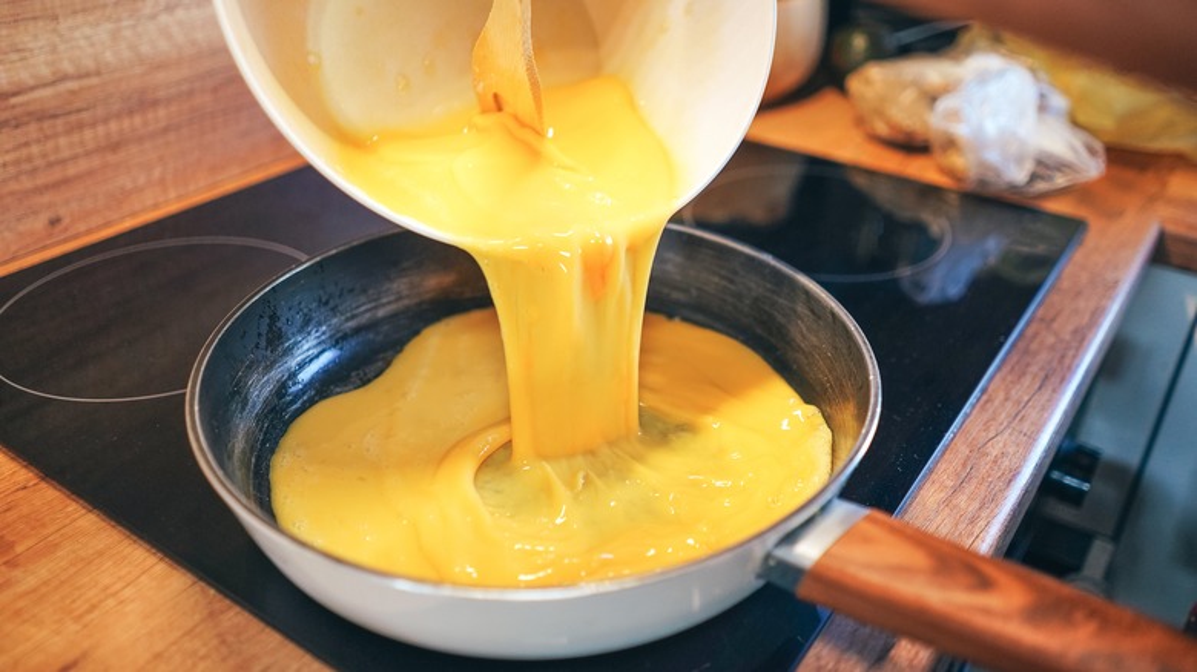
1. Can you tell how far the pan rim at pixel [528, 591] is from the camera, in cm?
Its depth is about 51.5 cm.
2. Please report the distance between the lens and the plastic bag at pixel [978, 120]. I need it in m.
Its depth is about 0.958 m.
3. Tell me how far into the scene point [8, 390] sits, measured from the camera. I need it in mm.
Point [8, 390] sits about 713 mm away.
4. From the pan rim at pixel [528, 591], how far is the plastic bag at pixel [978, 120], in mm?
roughly 593 mm
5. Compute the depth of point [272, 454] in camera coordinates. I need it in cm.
It's 69.1 cm away.
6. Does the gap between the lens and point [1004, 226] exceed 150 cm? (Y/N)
N
